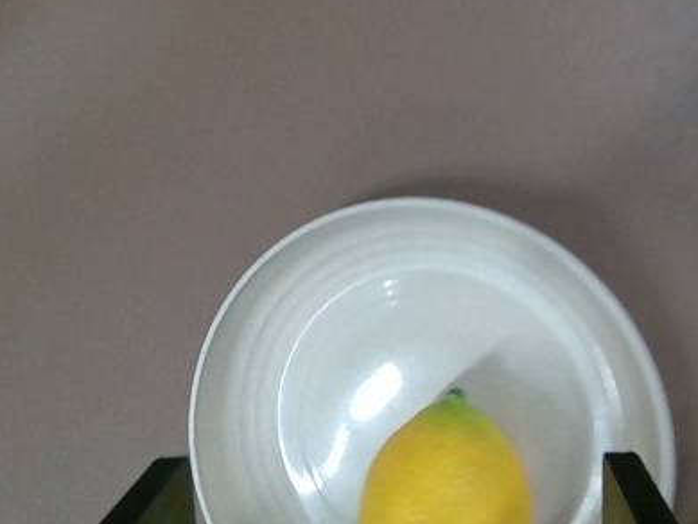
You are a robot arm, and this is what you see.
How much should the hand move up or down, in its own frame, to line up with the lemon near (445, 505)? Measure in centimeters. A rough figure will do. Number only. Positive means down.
4
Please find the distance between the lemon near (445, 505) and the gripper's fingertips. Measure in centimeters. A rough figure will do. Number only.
7
